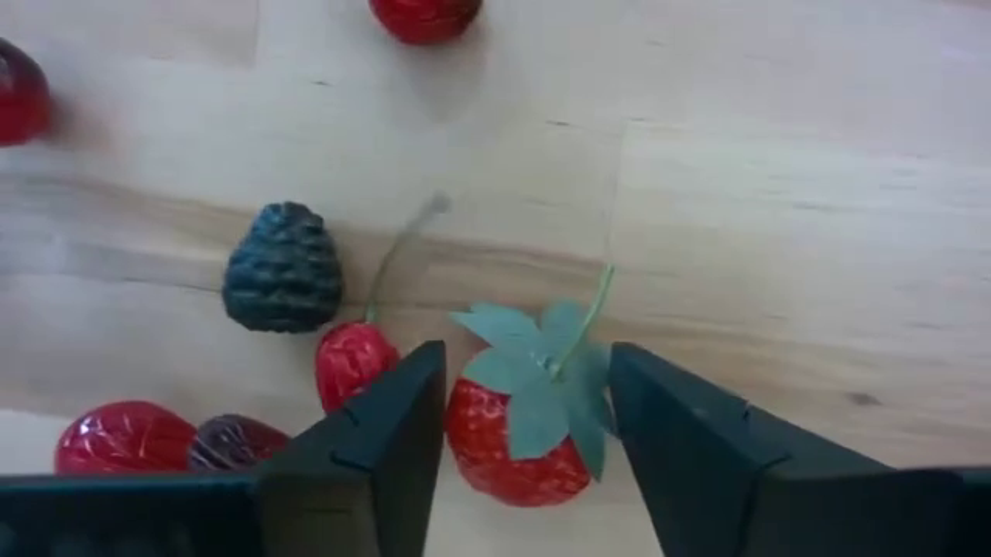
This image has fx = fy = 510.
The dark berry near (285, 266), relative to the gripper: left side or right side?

Left.

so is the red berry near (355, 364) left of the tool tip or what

Yes.

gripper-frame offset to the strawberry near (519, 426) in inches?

Left 0.2 inches, down 0.4 inches and back 0.4 inches.

